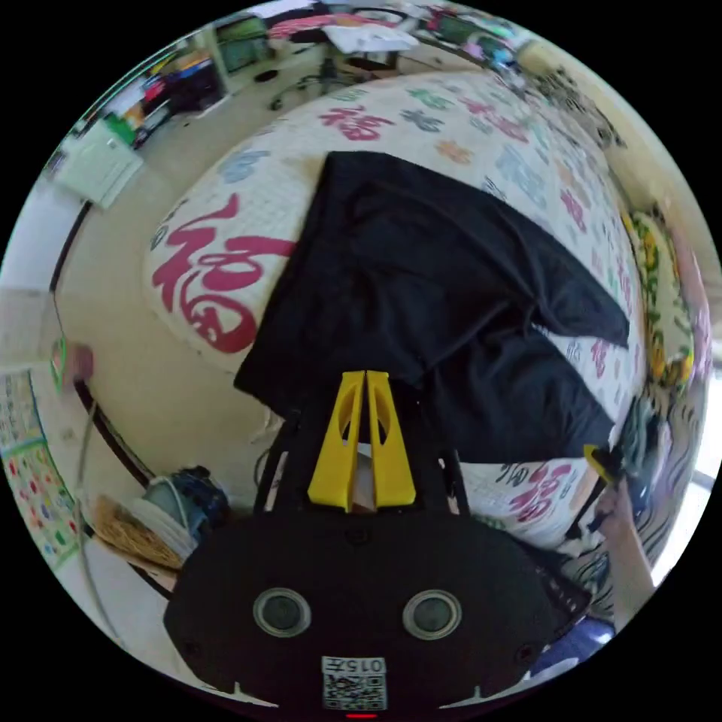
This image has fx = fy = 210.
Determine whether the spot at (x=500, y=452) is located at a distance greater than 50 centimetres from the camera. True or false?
False.

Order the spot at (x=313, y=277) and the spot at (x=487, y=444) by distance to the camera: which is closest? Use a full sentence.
Between the spot at (x=313, y=277) and the spot at (x=487, y=444), the one that comes first in depth is the spot at (x=313, y=277).

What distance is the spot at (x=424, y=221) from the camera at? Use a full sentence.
From the lens, the spot at (x=424, y=221) is about 18.4 centimetres away.

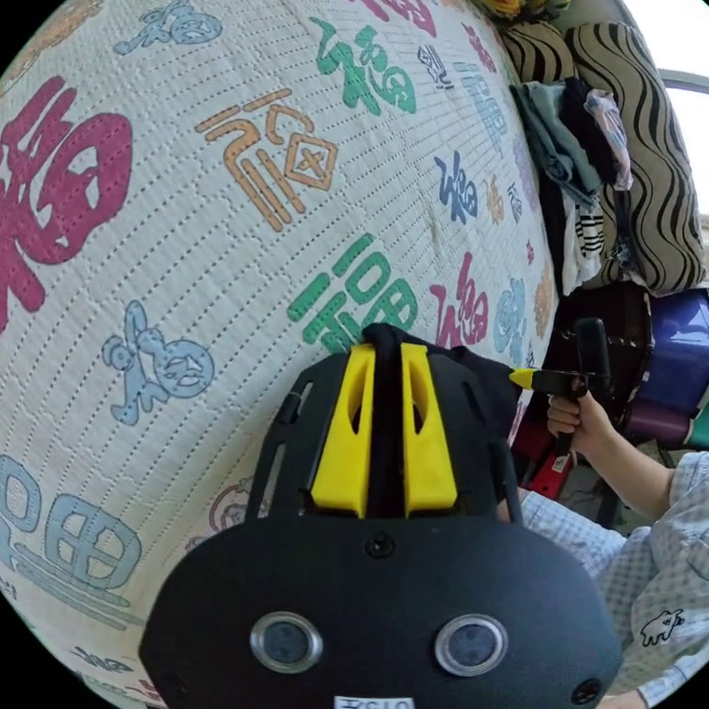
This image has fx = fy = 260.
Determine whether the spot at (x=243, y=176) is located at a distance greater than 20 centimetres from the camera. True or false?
False.

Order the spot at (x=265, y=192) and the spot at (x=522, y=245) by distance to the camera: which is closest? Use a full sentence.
Between the spot at (x=265, y=192) and the spot at (x=522, y=245), the one that comes first in depth is the spot at (x=265, y=192).

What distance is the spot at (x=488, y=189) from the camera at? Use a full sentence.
From the lens, the spot at (x=488, y=189) is about 21.2 centimetres away.

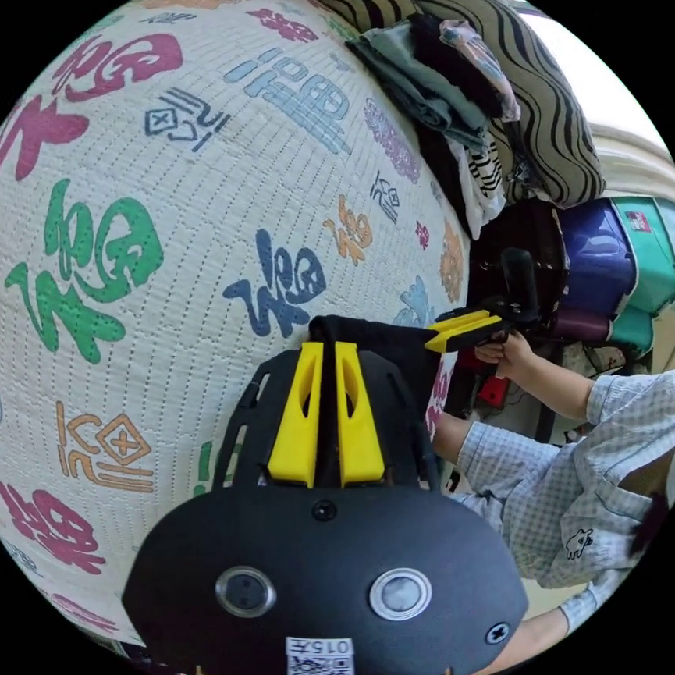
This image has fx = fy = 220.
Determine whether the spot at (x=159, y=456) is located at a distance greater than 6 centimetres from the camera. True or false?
True.

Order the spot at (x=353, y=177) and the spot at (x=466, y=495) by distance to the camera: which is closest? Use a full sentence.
Between the spot at (x=353, y=177) and the spot at (x=466, y=495), the one that comes first in depth is the spot at (x=353, y=177).

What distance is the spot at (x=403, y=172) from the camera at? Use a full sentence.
From the lens, the spot at (x=403, y=172) is about 23.2 centimetres away.

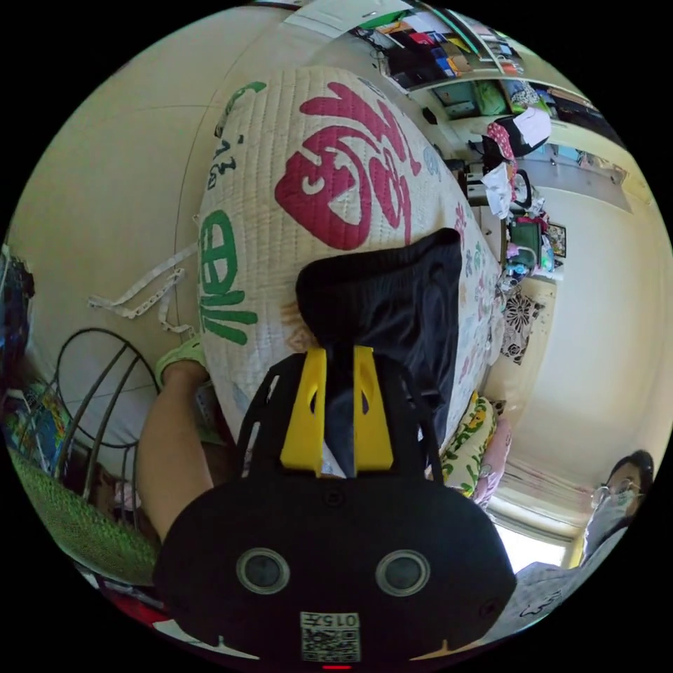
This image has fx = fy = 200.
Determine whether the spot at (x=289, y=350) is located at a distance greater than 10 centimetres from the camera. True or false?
True.

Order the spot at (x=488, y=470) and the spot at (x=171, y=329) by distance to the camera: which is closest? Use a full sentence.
Between the spot at (x=488, y=470) and the spot at (x=171, y=329), the one that comes first in depth is the spot at (x=171, y=329).

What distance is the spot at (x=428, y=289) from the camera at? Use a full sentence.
From the lens, the spot at (x=428, y=289) is about 26.3 centimetres away.

